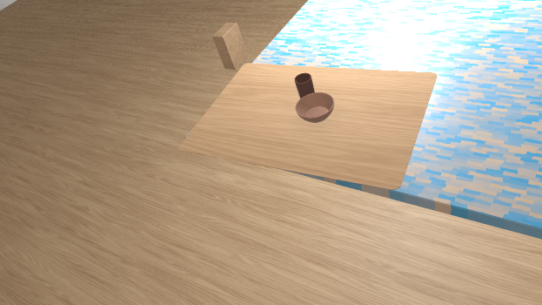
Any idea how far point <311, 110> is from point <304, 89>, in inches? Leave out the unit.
2

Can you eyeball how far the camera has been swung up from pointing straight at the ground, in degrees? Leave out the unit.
48

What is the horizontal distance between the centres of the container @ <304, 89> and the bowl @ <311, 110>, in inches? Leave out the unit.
3

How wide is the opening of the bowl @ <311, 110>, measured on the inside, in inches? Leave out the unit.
4

